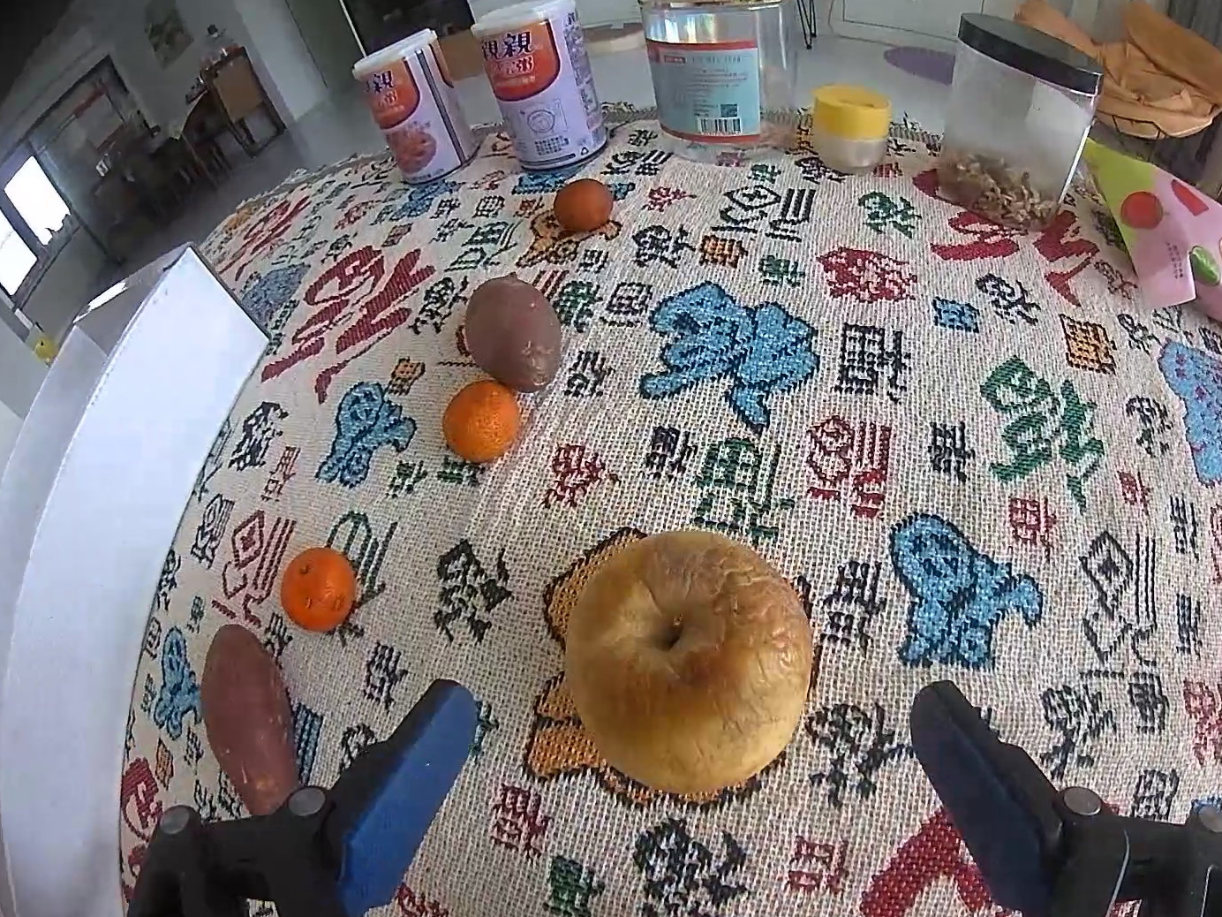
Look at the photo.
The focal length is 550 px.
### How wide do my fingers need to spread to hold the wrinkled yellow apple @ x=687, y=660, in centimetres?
Roughly 6.0 centimeters

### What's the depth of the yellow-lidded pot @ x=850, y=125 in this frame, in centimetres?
Roughly 23.1 centimeters

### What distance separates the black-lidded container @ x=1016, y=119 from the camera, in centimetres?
Roughly 18.4 centimeters

